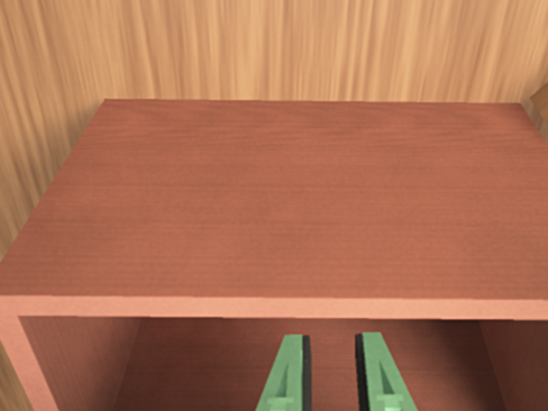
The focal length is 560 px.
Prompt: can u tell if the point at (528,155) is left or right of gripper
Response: right

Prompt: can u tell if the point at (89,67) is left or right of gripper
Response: left

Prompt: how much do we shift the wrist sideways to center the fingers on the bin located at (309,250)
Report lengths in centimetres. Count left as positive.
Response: 0.5

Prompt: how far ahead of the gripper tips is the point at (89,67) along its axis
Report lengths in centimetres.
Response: 6.5

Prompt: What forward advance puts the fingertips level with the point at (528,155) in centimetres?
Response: 3.7

